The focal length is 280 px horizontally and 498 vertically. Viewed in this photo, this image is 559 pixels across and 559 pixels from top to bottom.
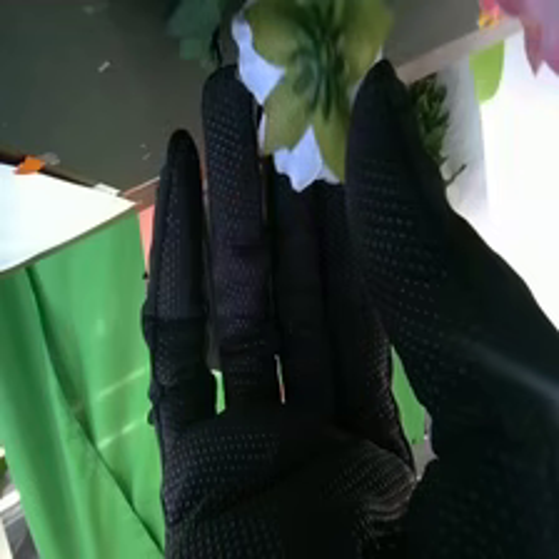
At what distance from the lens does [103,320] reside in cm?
121.1

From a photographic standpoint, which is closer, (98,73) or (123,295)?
(98,73)

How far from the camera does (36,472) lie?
118.7 centimetres

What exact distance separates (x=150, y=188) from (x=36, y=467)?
1.383 metres

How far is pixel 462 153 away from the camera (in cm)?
345.6

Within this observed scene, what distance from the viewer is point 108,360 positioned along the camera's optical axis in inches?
48.15

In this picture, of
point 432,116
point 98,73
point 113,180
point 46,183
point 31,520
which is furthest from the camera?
point 432,116

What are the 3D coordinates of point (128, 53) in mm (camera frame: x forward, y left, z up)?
(94, 52, 42)

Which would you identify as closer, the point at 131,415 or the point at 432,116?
the point at 131,415

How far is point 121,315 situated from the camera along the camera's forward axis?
1.238 m

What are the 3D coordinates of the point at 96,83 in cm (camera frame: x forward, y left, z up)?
(9.9, 6.6, 3.9)

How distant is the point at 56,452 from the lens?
3.943 feet

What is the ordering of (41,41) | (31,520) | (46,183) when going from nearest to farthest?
1. (41,41)
2. (46,183)
3. (31,520)

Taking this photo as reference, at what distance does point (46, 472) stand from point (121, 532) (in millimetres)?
340

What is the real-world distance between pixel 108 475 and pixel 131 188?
4.260ft

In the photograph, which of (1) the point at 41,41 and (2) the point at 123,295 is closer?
(1) the point at 41,41

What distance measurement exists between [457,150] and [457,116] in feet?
0.779

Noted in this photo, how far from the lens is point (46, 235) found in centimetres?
24.6

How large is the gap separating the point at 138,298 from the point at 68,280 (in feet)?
0.880

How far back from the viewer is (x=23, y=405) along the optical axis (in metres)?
1.166

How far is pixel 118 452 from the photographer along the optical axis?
1244mm

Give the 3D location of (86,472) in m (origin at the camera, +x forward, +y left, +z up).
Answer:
(1.212, 0.851, -0.477)

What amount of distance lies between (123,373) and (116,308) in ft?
0.544
